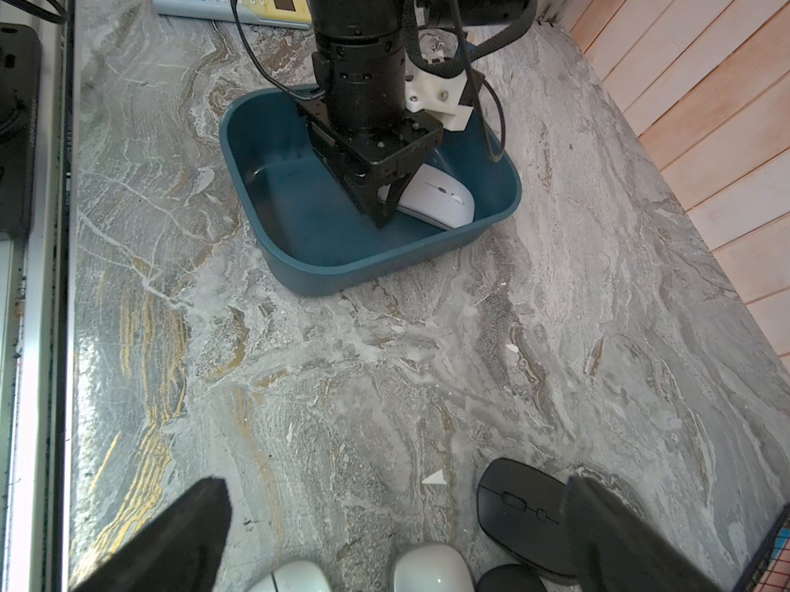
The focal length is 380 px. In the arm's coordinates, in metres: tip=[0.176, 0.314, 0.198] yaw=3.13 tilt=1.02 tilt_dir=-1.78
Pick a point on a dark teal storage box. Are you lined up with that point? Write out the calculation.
Dark teal storage box: at (365, 267)
Going straight down, the gripper lands at: (316, 508)
Gap right in the image: about 0.009 m
Gap up in the image: about 0.136 m
Image right, in the arm's axes = (cos(yaw), sin(yaw)) = (cos(3.13), sin(3.13)) = (-1.000, 0.012)
Image up, in the arm's axes = (-sin(yaw), cos(yaw)) = (-0.012, -1.000)
Move = gap right * image right + gap up * image up = 0.009 * (-1.000, 0.012) + 0.136 * (-0.012, -1.000) = (-0.011, -0.136) m
Goal = tip + move = (0.176, 0.314) + (-0.011, -0.136) = (0.165, 0.178) m
Distance to move = sqrt((-0.011)^2 + (-0.136)^2) = 0.136 m
Lined up (within 0.02 m)? 0.136 >= 0.02, so no
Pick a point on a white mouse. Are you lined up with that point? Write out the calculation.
White mouse: at (440, 197)
Going straight down, the gripper lands at: (316, 508)
Gap right in the image: about 0.085 m
Gap up in the image: about 0.246 m
Image right, in the arm's axes = (cos(yaw), sin(yaw)) = (cos(3.13), sin(3.13)) = (-1.000, 0.012)
Image up, in the arm's axes = (-sin(yaw), cos(yaw)) = (-0.012, -1.000)
Move = gap right * image right + gap up * image up = 0.085 * (-1.000, 0.012) + 0.246 * (-0.012, -1.000) = (-0.088, -0.245) m
Goal = tip + move = (0.176, 0.314) + (-0.088, -0.245) = (0.088, 0.069) m
Distance to move = sqrt((-0.088)^2 + (-0.245)^2) = 0.260 m
Lined up (within 0.02 m)? 0.260 >= 0.02, so no
